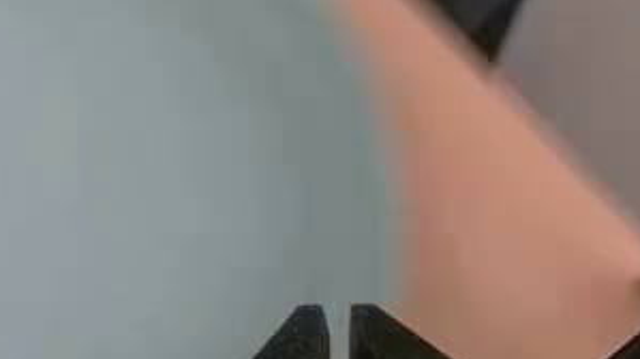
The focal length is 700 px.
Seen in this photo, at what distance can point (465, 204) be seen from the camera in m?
0.155

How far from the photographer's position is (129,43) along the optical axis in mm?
164

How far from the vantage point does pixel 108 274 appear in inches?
5.92

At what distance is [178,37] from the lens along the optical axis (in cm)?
16.4

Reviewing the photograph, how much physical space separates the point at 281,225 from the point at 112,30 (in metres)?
0.063

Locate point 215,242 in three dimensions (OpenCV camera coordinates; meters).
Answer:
(-0.023, 0.014, 0.151)

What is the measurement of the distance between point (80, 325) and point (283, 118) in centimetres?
6.5

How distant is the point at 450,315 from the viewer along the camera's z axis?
0.151 metres

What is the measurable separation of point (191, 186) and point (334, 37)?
4.8cm

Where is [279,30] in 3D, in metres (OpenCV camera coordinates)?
(-0.010, -0.035, 0.163)

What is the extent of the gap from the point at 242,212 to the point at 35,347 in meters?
0.054

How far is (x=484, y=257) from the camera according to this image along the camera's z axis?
0.501 ft

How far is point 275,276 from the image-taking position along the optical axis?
0.493 ft

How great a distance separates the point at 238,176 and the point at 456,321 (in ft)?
0.189

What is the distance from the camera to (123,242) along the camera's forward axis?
15.2 centimetres

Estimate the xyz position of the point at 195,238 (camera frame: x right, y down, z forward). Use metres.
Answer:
(-0.028, 0.013, 0.152)

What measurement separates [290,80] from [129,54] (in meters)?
0.039

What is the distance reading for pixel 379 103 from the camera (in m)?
0.160
